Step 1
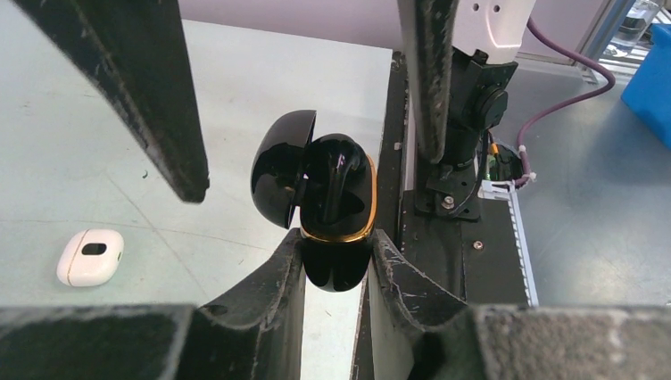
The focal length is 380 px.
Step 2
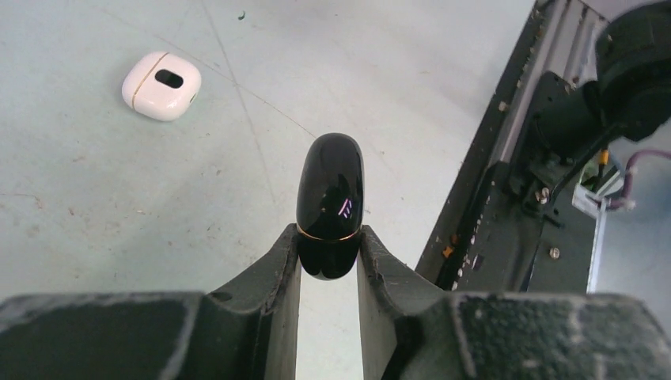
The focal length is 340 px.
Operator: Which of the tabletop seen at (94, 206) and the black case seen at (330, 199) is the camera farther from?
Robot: the tabletop
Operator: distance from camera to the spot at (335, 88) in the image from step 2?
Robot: roughly 12.5 inches
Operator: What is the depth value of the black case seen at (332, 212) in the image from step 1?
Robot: roughly 4.2 inches
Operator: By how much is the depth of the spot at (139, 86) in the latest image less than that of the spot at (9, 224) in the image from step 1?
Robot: 5.3 inches
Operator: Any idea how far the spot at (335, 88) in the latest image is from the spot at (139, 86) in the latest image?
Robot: roughly 6.3 inches
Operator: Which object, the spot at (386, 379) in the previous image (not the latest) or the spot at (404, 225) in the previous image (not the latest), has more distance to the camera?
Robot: the spot at (404, 225) in the previous image (not the latest)
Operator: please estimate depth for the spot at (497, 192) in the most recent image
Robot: roughly 12.7 inches
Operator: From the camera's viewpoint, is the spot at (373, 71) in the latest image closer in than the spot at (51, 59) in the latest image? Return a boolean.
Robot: false
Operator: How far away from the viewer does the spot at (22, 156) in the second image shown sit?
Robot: roughly 8.6 inches
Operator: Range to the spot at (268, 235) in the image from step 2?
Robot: roughly 9.7 inches
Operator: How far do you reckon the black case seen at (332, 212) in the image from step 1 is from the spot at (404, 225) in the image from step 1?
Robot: roughly 11.8 inches
